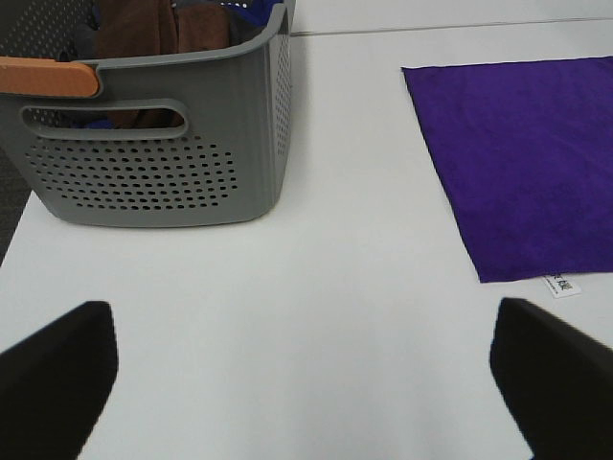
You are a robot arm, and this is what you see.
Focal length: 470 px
**Question:** How far does the camera sit from the orange handle seen at (47, 78)?
A. 31.0 centimetres
B. 15.4 centimetres
**Answer:** A. 31.0 centimetres

**Question:** dist the orange handle seen at (47, 78) to the point at (252, 218)?
A. 20.8 centimetres
B. 33.1 centimetres
**Answer:** A. 20.8 centimetres

**Question:** How far back from the lens is the towel seen at (523, 158)?
A. 72.9 centimetres
B. 50.2 centimetres
**Answer:** B. 50.2 centimetres

**Question:** Which is at a greater distance from the camera, the point at (368, 406) or the point at (397, 42)?
A. the point at (368, 406)
B. the point at (397, 42)
**Answer:** B. the point at (397, 42)

**Question:** Which one is deeper in the image, the point at (148, 343) or the point at (451, 115)?
A. the point at (148, 343)
B. the point at (451, 115)
**Answer:** B. the point at (451, 115)

